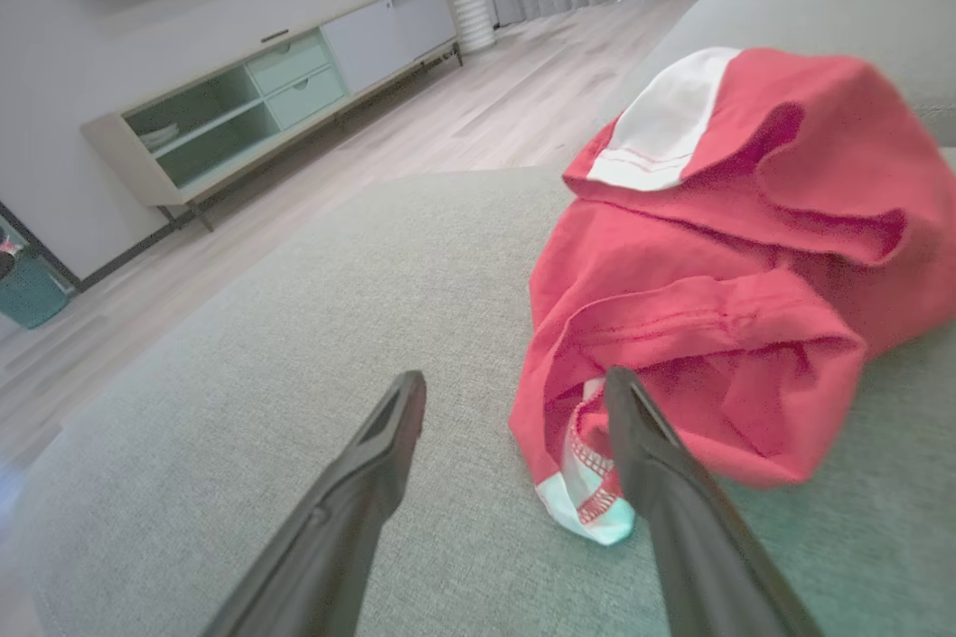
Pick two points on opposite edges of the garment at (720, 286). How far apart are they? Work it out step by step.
True size ≈ 18.1 cm
Edges: (536, 488), (897, 93)
Size in pixels = sqrt((897 - 536)^2 + (488 - 93)^2) = 535 px
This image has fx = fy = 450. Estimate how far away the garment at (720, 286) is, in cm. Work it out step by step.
Distance = focal length * true size / size in pixels = 450 * 18.1 / 535 = 15.2 cm
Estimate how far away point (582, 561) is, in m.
0.15
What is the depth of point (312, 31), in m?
2.00
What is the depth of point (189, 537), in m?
0.22
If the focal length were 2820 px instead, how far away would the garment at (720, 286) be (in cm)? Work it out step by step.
Distance = focal length * true size / size in pixels = 2820 * 18.1 / 535 = 95.4 cm
